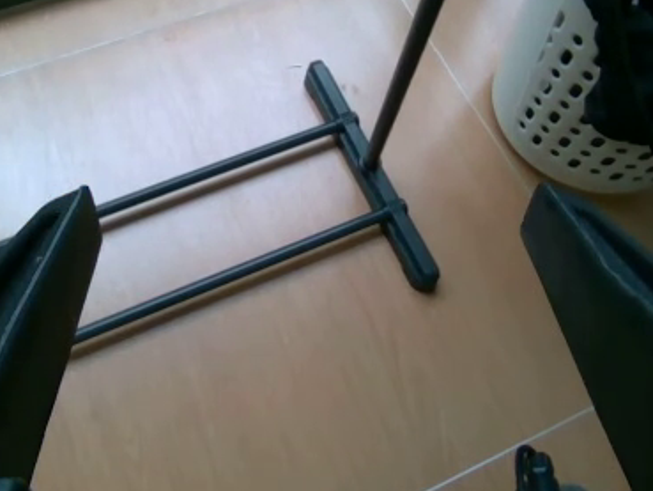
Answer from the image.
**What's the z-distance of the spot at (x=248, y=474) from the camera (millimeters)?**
About 716 millimeters

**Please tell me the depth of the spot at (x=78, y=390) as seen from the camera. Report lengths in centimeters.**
About 72.7 centimeters

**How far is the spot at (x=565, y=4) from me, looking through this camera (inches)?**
About 26.9 inches

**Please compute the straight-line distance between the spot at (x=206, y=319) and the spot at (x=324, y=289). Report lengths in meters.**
About 0.170 meters

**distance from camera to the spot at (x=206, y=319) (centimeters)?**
About 78.4 centimeters

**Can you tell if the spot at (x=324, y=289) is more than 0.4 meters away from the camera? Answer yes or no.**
Yes

